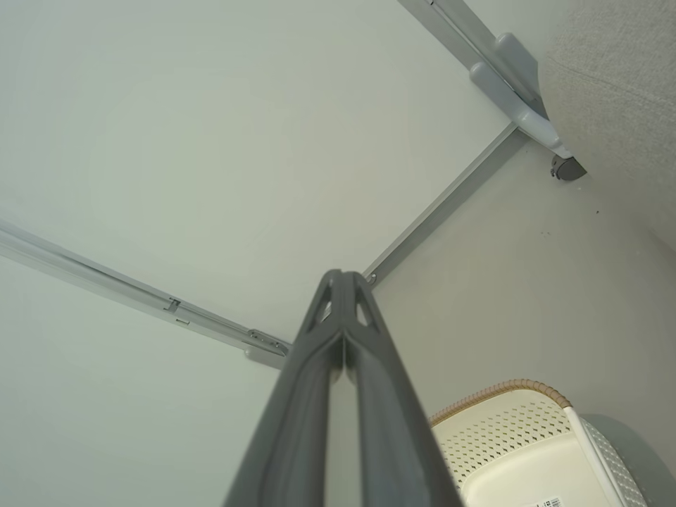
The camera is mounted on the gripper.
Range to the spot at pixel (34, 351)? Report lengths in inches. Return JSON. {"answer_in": 27.6}
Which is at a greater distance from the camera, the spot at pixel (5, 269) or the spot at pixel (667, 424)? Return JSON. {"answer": "spot at pixel (5, 269)"}
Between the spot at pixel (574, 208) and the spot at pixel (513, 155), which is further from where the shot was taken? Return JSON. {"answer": "spot at pixel (513, 155)"}
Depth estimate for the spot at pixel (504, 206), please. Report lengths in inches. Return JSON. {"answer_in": 30.4}
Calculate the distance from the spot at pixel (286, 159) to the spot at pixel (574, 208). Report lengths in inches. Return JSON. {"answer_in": 23.2}
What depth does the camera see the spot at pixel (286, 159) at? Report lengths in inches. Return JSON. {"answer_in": 31.5}
